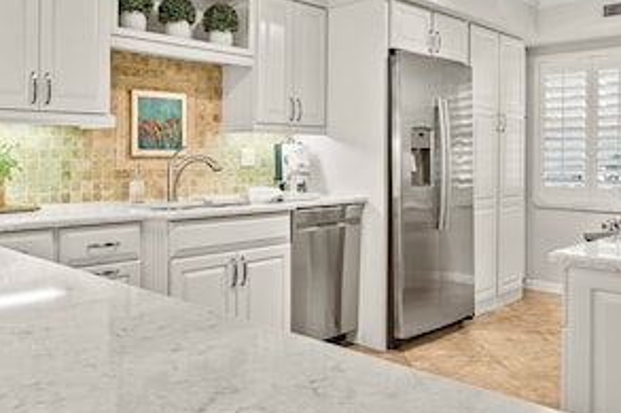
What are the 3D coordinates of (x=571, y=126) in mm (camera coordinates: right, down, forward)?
(2182, -696, 5445)

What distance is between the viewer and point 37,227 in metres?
2.50

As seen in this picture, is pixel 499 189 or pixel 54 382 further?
pixel 499 189

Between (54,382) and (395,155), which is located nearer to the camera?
(54,382)

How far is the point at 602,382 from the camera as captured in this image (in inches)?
71.2

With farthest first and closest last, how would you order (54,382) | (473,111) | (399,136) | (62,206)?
(473,111)
(399,136)
(62,206)
(54,382)

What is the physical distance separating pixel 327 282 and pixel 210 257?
3.07 ft

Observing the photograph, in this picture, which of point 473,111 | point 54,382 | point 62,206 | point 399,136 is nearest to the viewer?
point 54,382

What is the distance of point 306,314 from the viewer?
3.74 metres

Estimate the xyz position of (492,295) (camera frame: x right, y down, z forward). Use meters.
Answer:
(1.39, 0.67, 5.02)

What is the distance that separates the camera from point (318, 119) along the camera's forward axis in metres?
4.18

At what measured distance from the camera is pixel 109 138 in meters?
3.39

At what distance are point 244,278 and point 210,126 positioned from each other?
111 cm

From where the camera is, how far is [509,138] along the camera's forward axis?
5.17 metres

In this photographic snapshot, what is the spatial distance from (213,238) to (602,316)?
1887 millimetres

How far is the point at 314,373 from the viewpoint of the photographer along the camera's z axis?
70cm

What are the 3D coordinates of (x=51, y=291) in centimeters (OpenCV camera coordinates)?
(-43, 14, 104)

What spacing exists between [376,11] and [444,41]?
0.70 m

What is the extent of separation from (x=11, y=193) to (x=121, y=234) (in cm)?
65

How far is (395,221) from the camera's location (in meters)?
3.97

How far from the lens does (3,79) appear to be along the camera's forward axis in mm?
2653

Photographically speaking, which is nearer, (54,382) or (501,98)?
(54,382)

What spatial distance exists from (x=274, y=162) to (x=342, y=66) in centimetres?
80
